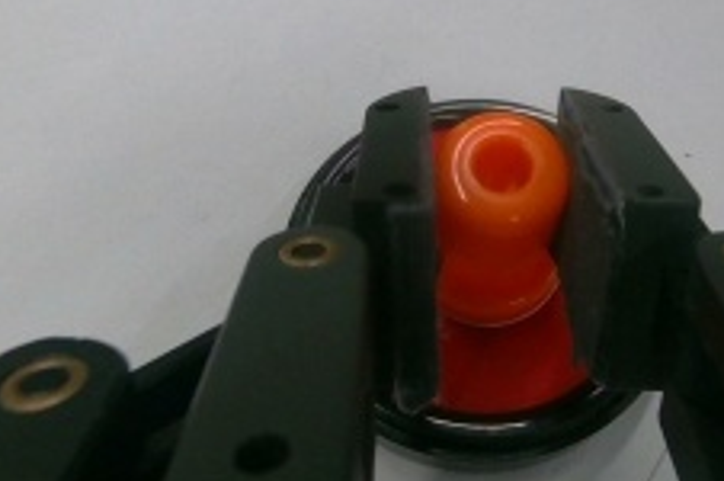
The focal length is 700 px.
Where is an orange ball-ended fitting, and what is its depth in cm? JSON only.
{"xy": [498, 155], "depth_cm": 10.0}
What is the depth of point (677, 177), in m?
0.083
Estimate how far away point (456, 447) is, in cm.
10.4
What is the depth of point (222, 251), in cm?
13.3
